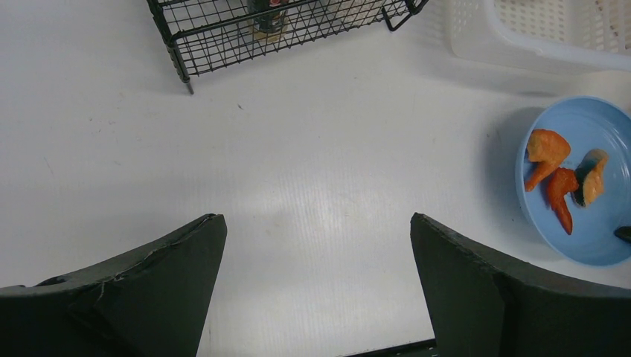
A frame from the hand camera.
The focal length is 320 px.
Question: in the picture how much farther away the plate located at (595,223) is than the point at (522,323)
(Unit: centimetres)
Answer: approx. 35.1 centimeters

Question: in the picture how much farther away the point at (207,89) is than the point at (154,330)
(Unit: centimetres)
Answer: approx. 24.9 centimeters

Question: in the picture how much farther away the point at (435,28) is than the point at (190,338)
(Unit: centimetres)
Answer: approx. 29.1 centimeters

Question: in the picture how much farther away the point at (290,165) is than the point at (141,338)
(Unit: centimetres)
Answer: approx. 26.7 centimeters

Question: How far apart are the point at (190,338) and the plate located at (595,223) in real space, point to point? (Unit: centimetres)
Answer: approx. 50.8 centimeters

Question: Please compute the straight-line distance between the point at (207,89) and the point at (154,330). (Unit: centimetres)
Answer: approx. 29.3 centimeters

